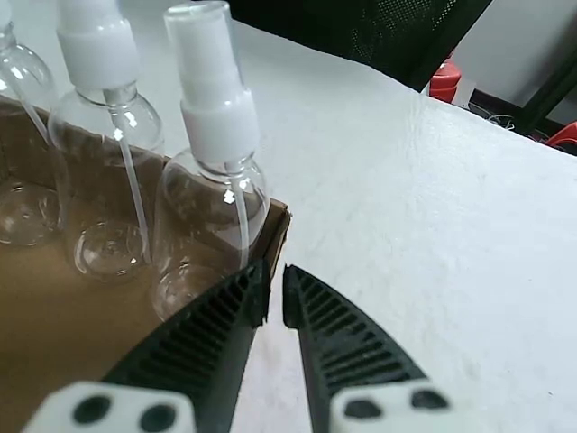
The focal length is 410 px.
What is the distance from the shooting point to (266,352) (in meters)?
0.20

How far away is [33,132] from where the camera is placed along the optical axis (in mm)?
188

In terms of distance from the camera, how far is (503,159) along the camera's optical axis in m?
0.39

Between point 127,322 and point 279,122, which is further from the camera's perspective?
point 279,122

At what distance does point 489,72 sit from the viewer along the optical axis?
1.81 meters

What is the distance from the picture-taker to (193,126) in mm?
119

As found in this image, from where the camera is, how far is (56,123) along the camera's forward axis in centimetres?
14.3

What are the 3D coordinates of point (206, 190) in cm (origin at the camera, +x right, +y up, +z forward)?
(-3.1, 0.9, 13.9)

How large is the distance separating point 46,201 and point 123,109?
109 mm

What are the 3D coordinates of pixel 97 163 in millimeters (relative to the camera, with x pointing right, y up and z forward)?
(-76, 20, 156)

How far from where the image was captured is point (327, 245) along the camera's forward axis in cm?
25.9

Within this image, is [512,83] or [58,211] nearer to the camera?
[58,211]

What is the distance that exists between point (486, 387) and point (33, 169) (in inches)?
10.59

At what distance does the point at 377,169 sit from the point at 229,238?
7.83 inches

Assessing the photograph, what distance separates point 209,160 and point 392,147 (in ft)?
0.84

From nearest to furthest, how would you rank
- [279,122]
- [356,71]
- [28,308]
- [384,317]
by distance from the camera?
[28,308]
[384,317]
[279,122]
[356,71]

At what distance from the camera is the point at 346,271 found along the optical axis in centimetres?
25.0

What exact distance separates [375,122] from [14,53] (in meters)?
0.28

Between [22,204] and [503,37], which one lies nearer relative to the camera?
[22,204]

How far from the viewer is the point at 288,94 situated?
0.36 metres

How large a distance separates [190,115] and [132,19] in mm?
305

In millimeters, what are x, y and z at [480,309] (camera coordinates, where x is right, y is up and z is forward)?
(118, -60, 262)

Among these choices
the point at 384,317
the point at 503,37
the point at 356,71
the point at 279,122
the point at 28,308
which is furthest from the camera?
the point at 503,37
